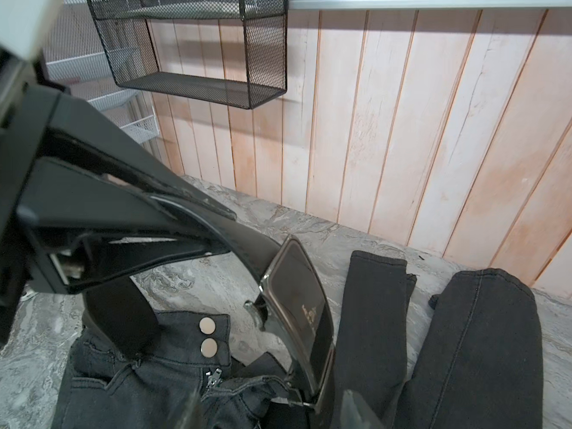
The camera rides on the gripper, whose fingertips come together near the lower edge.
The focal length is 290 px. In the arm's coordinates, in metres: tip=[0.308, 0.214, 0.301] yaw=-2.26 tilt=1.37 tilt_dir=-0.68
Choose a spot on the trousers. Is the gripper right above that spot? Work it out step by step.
Trousers: at (128, 393)
Going straight down, the gripper lands: below the picture
Error right in the picture: about -0.165 m
Error up in the picture: about 0.103 m
Picture right, in the arm's axes = (cos(yaw), sin(yaw)) = (cos(-2.26), sin(-2.26)) = (-0.636, -0.772)
Picture up, in the arm's axes = (-sin(yaw), cos(yaw)) = (0.772, -0.636)
Move = error right * picture right + error up * picture up = -0.165 * (-0.636, -0.772) + 0.103 * (0.772, -0.636) = (0.184, 0.062) m
New position = tip + move = (0.308, 0.214) + (0.184, 0.062) = (0.492, 0.276) m
Distance to move = sqrt(0.184^2 + 0.062^2) = 0.194 m
Lined up (within 0.02 m)? 0.194 >= 0.02, so no
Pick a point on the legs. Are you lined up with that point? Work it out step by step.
Legs: at (472, 371)
Going straight down, the gripper lands: below the picture
Error right in the picture: about 0.234 m
Error up in the picture: about 0.153 m
Picture right, in the arm's axes = (cos(yaw), sin(yaw)) = (cos(-2.26), sin(-2.26)) = (-0.636, -0.772)
Picture up, in the arm's axes = (-sin(yaw), cos(yaw)) = (0.772, -0.636)
Move = error right * picture right + error up * picture up = 0.234 * (-0.636, -0.772) + 0.153 * (0.772, -0.636) = (-0.031, -0.278) m
New position = tip + move = (0.308, 0.214) + (-0.031, -0.278) = (0.277, -0.064) m
Distance to move = sqrt((-0.031)^2 + (-0.278)^2) = 0.280 m
Lined up (within 0.02 m)? 0.280 >= 0.02, so no
